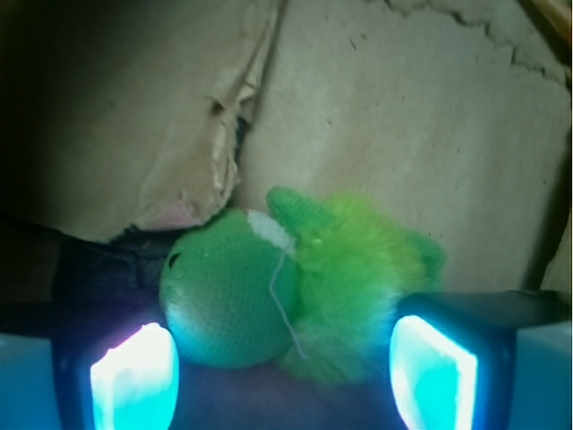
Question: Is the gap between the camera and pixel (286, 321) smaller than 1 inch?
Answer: no

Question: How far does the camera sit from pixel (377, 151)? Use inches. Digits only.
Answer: 3.5

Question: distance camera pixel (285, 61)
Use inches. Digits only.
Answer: 3.3

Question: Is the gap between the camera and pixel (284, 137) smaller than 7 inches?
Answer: yes

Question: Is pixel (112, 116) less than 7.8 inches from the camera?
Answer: yes

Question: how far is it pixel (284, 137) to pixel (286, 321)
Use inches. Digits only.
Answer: 2.0

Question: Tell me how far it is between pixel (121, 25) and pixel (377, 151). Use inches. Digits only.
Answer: 3.3

